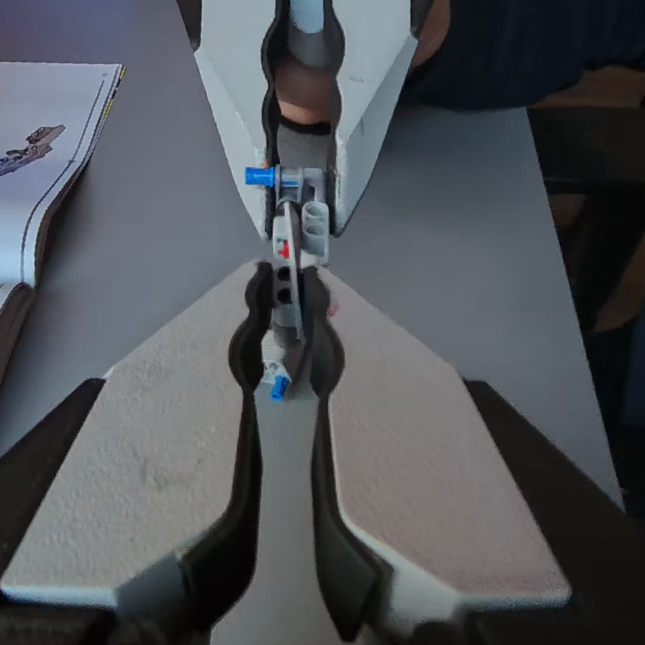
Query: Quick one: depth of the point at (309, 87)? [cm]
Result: Around 24.6 cm.
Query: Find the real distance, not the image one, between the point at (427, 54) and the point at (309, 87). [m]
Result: Around 0.072 m.
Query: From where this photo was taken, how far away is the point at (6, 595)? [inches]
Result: Around 2.4 in.
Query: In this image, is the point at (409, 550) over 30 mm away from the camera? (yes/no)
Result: Yes.
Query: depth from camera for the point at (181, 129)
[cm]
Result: Around 32.2 cm.
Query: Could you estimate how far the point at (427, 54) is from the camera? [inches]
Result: Around 11.1 in.
